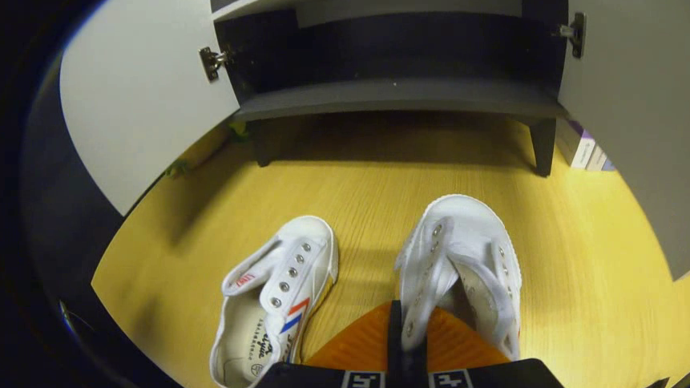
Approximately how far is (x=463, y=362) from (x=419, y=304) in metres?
0.05

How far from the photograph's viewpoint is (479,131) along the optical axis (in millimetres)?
396

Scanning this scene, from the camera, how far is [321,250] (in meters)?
0.24

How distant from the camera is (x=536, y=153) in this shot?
0.890 ft

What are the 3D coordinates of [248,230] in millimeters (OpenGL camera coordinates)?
(-138, -57, -342)

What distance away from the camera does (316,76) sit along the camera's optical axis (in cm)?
42.4

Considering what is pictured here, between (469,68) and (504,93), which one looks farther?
(469,68)

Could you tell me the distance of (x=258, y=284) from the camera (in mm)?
187

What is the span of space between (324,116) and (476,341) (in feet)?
1.82

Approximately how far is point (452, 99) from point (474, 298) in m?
0.23

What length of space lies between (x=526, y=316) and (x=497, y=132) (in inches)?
13.90

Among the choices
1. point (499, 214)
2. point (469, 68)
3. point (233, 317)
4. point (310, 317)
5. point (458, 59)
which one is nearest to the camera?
point (233, 317)

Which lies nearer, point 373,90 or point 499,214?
point 499,214

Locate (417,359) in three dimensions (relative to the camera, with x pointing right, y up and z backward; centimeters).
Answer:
(2.4, -7.6, -7.9)

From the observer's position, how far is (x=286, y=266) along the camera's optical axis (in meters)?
0.21

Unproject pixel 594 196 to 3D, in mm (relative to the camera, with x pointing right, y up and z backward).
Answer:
(338, -5, -227)

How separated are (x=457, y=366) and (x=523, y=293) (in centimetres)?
17.5

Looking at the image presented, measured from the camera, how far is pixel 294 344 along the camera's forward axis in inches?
7.05

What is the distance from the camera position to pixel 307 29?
19.32 inches

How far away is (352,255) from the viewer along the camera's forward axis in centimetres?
27.7

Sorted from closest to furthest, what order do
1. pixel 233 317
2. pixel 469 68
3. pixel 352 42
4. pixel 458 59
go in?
pixel 233 317, pixel 469 68, pixel 458 59, pixel 352 42

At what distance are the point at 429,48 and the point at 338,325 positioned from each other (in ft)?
1.91
